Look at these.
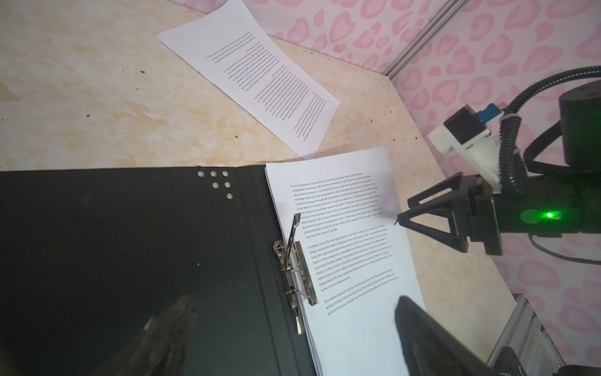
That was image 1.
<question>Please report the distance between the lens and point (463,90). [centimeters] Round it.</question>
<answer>62 centimetres</answer>
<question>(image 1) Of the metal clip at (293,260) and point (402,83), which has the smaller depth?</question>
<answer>the metal clip at (293,260)</answer>
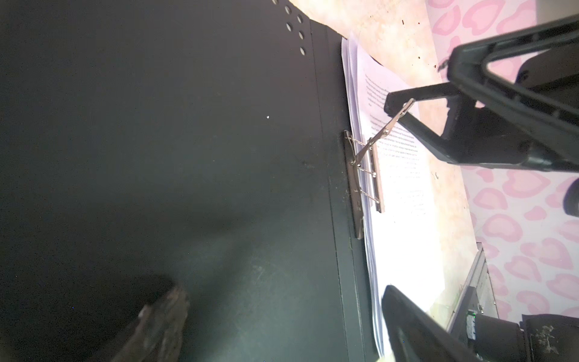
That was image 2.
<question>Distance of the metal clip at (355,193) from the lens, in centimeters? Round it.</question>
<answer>20 centimetres</answer>
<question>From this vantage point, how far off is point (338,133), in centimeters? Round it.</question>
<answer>20 centimetres</answer>
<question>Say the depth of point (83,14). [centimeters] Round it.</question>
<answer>9 centimetres</answer>
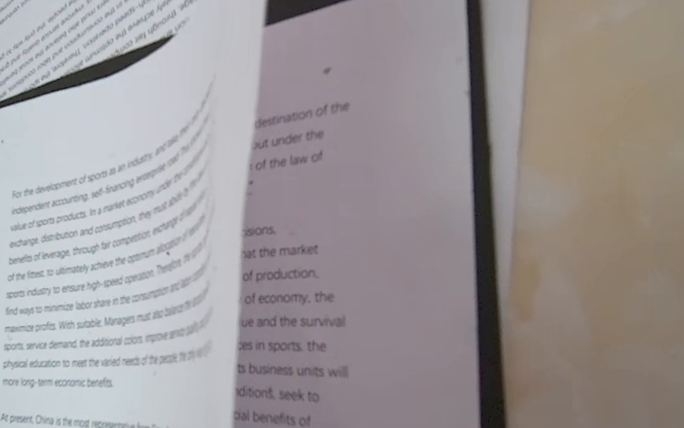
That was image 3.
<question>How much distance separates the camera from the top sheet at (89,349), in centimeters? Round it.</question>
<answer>17 centimetres</answer>
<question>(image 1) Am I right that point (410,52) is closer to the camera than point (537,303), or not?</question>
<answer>no</answer>
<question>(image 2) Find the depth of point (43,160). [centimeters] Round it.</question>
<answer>8 centimetres</answer>
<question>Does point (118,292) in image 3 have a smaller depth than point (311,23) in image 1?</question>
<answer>yes</answer>
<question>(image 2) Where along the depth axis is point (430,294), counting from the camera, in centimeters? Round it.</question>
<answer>29 centimetres</answer>
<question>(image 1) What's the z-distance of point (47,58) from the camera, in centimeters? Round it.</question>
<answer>23 centimetres</answer>
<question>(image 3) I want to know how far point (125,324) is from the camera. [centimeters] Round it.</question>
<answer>17 centimetres</answer>
